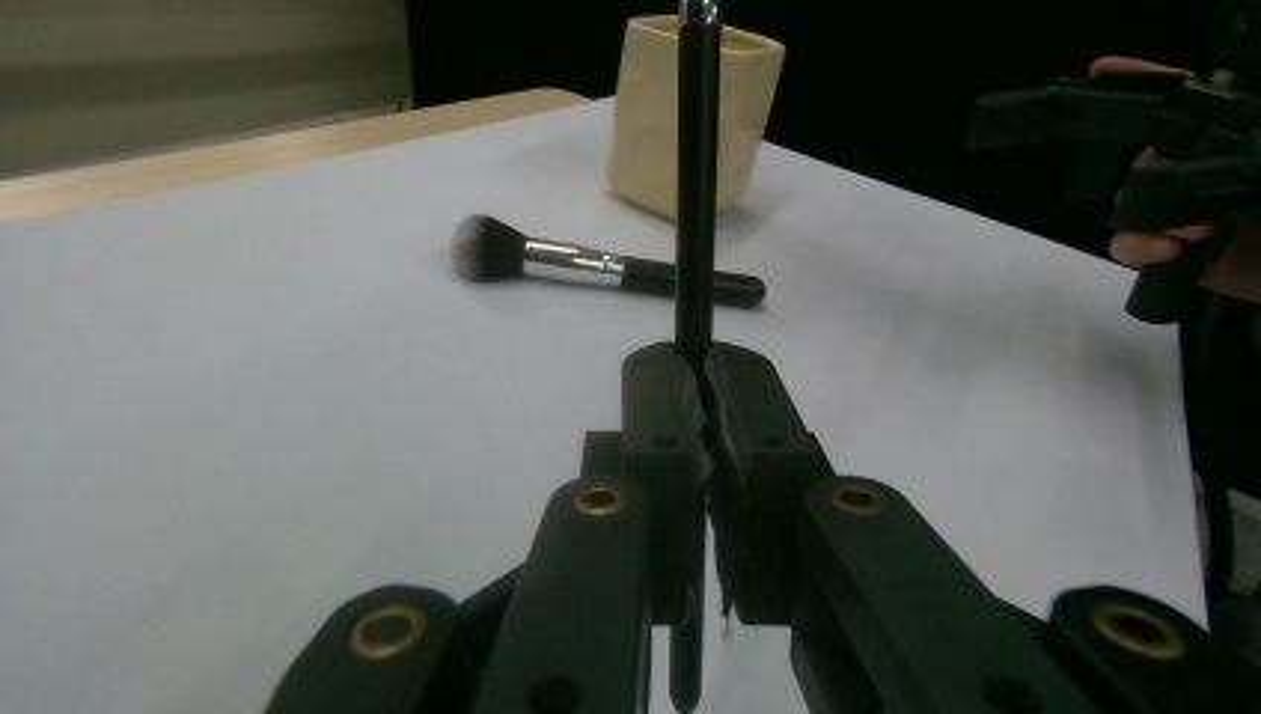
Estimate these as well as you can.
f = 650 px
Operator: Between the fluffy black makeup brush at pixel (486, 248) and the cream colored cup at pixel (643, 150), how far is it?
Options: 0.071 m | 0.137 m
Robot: 0.137 m
